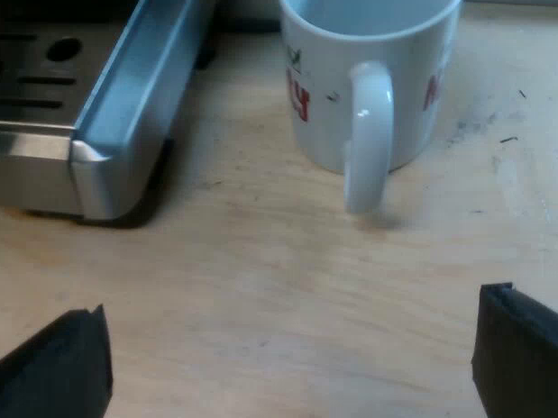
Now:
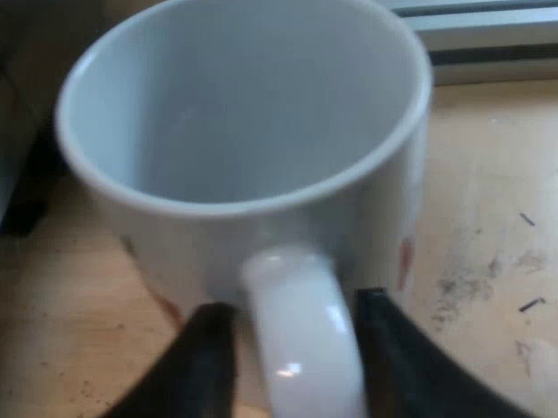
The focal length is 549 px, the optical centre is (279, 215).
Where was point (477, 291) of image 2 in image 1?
[478, 129]
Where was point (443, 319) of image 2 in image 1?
[453, 141]
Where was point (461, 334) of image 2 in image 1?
[461, 151]
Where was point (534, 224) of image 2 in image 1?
[526, 98]
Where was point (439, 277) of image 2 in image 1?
[457, 120]
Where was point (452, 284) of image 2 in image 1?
[464, 124]
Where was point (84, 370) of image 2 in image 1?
[240, 146]
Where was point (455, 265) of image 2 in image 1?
[468, 115]
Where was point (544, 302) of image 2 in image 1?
[516, 139]
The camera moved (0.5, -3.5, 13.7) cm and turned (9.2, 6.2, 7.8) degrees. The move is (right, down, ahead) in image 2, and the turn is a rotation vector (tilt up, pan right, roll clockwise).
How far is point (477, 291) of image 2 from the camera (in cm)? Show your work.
Match in image 1: (478, 129)
Lens distortion: small
Without the rotation = (478, 129) rotated by (-9.2, -6.2, -7.8) degrees = (404, 198)
Shift in y = 198 - 291 = -93 px
Pixels from centre = 198 - 215 = -17 px
Depth = (focal length * move down - pixels from centre * move ahead) / shift = (549 * (-3.5) - (-17) * 13.7) / (-93) = (-1921.5 - (-232.9)) / (-93) = -1688.6 / (-93) = 18.2 cm
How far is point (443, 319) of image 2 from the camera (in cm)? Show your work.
Match in image 1: (453, 141)
Lens distortion: small
Without the rotation = (453, 141) rotated by (-9.2, -6.2, -7.8) degrees = (383, 212)
Shift in y = 212 - 319 = -107 px
Pixels from centre = 212 - 215 = -3 px
Depth = (focal length * move down - pixels from centre * move ahead) / shift = (549 * (-3.5) - (-3) * 13.7) / (-107) = (-1921.5 - (-41.1)) / (-107) = -1880.4 / (-107) = 17.6 cm
